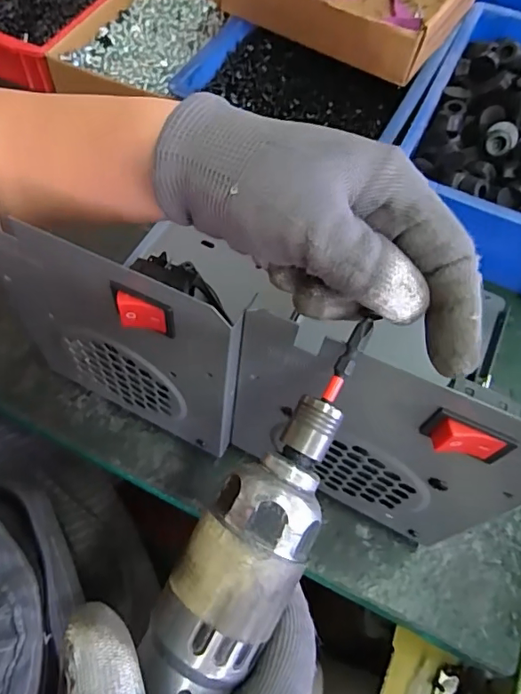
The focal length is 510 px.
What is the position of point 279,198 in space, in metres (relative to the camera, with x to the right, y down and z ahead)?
(0.006, -0.052, 0.177)

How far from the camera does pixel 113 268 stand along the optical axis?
0.218m

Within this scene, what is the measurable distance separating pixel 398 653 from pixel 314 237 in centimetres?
35.9

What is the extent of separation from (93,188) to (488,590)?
1.154 ft

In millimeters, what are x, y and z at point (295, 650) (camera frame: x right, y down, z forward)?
(11, 108, 185)

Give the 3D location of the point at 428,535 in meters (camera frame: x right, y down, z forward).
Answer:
(0.105, 0.120, 0.337)

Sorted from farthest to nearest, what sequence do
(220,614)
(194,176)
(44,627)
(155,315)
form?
(44,627) > (155,315) > (194,176) > (220,614)

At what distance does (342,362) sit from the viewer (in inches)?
7.79

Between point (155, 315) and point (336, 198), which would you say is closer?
point (336, 198)

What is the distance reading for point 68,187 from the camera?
236 mm

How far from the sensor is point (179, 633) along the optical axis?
174 mm

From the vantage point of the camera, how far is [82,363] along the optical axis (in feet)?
1.107

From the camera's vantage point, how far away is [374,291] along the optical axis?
0.598ft

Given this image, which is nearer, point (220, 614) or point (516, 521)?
point (220, 614)

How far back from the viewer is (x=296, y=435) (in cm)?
19.1

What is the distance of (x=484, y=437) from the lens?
0.694 feet

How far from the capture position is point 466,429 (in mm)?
211

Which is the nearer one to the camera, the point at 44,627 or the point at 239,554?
the point at 239,554

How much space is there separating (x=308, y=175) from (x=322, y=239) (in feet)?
0.077

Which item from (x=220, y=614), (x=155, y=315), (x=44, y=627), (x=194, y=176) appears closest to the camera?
(x=220, y=614)

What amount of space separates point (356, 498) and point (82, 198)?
244 millimetres

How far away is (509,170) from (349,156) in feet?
1.071

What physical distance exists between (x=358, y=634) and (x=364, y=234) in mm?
489
